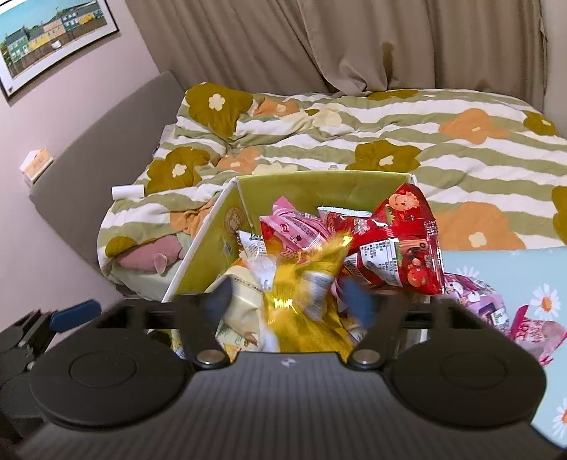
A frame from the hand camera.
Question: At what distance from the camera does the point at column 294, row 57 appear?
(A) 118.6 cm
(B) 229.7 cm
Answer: A

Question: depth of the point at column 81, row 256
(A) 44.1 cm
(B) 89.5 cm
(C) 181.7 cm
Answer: B

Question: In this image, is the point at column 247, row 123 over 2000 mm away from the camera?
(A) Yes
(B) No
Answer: B

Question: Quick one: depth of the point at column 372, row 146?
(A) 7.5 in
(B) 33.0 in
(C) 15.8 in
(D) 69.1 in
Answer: B

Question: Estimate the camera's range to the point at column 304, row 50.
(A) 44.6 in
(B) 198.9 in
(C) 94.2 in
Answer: A

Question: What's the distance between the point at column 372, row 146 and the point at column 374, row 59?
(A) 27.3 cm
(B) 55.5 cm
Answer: B

